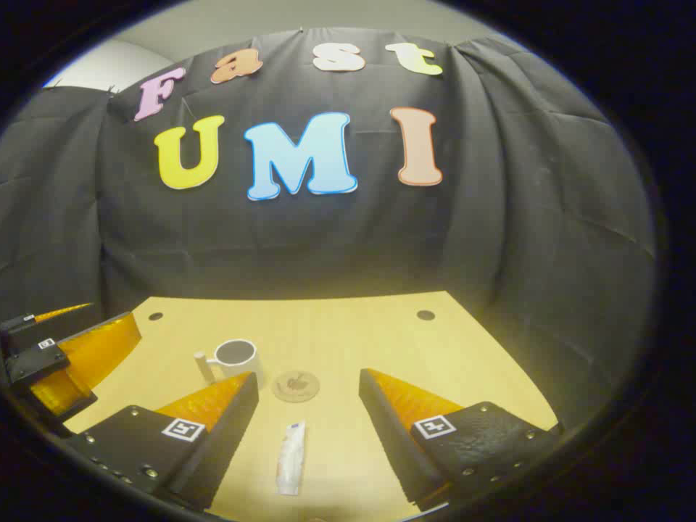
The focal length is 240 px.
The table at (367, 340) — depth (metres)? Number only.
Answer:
0.505
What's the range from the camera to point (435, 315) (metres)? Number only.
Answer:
0.587
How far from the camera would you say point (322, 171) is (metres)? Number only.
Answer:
0.666
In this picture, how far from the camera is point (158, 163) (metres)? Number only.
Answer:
0.605
